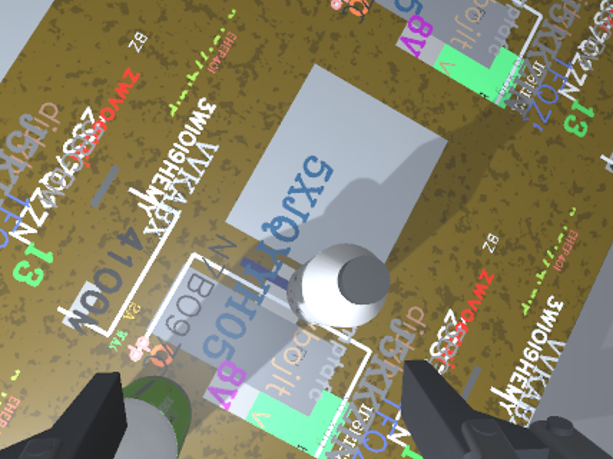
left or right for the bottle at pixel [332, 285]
right
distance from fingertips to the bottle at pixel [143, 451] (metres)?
~0.166m
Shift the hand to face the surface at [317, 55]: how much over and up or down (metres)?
right 0.060m, up 0.140m
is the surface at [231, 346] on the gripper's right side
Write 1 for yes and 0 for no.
0
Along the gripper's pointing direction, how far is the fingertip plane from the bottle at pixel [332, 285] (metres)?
~0.174m
